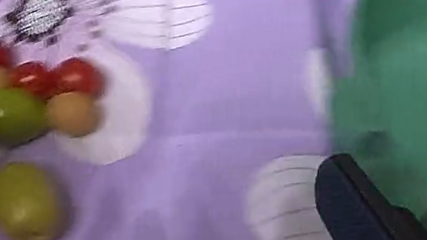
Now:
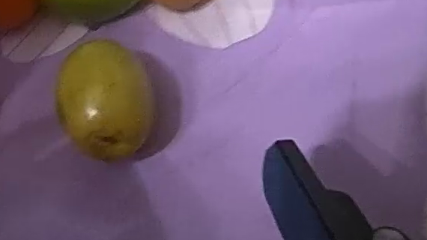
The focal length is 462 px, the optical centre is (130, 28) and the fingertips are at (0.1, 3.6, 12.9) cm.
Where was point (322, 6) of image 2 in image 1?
[181, 134]
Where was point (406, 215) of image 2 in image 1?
out of view
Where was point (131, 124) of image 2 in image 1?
[45, 221]
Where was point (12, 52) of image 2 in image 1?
out of view
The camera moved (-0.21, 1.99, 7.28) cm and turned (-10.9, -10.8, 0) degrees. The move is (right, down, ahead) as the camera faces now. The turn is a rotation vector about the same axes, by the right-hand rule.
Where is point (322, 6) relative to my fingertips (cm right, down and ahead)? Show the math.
In image 1: (181, 134)
Lens distortion: too large to triangulate
Depth by eye ≈ 17.1 cm
Right of the camera ≈ 7.6 cm
Down from the camera ≈ -0.9 cm
Offset = (right, down, depth) - fingertips = (7.6, -0.9, 17.1) - (0.1, 3.6, 12.9) = (7.5, -4.5, 4.2) cm
Between the fingers? no
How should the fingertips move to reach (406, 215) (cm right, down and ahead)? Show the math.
In image 1: out of view, so can't triangulate
Depth by eye ≈ 11.0 cm
Right of the camera ≈ 8.1 cm
Down from the camera ≈ 5.5 cm
Offset = (right, down, depth) - fingertips = (8.1, 5.5, 11.0) - (0.1, 3.6, 12.9) = (8.0, 1.9, -1.9) cm
Between the fingers? no
